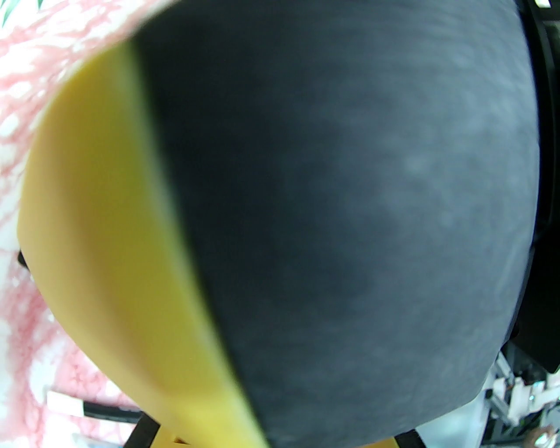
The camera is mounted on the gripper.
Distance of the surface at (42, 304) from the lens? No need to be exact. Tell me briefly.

I'd estimate 17 cm.

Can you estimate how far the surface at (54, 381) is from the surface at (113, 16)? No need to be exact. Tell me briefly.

About 48 cm.

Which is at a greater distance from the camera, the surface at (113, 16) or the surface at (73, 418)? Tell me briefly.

That's the surface at (113, 16).

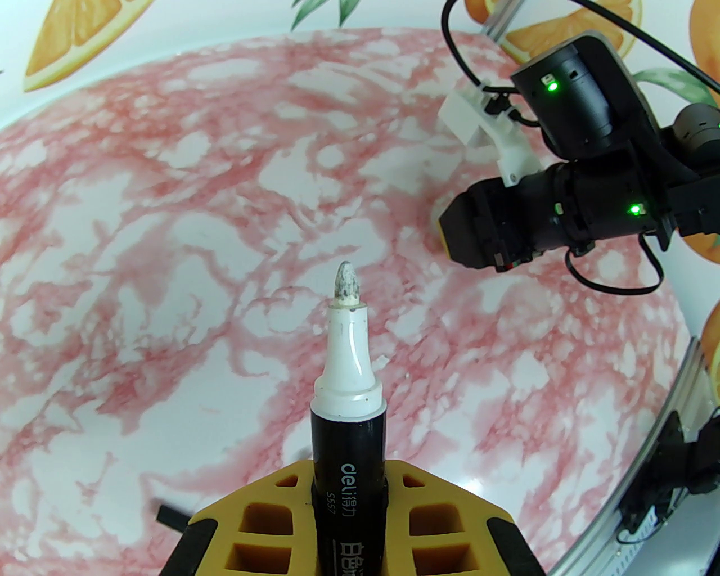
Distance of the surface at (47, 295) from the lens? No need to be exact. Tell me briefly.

I'd estimate 23 cm.

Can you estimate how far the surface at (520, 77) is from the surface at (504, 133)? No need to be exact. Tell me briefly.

About 8 cm.

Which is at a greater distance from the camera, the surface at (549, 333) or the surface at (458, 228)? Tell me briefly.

That's the surface at (549, 333).

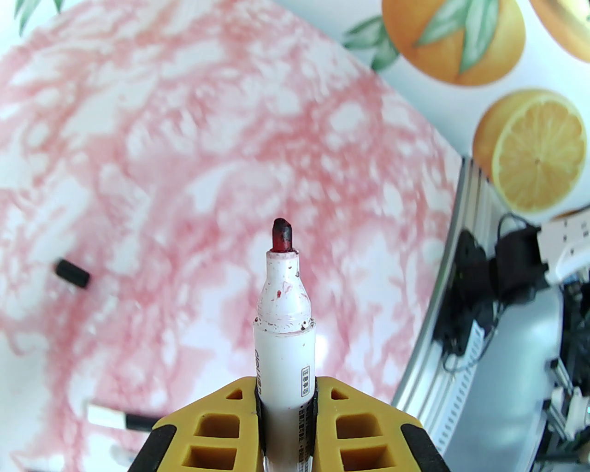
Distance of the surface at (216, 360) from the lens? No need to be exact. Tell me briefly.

I'd estimate 24 cm.

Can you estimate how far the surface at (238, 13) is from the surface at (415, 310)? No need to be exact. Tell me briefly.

About 52 cm.

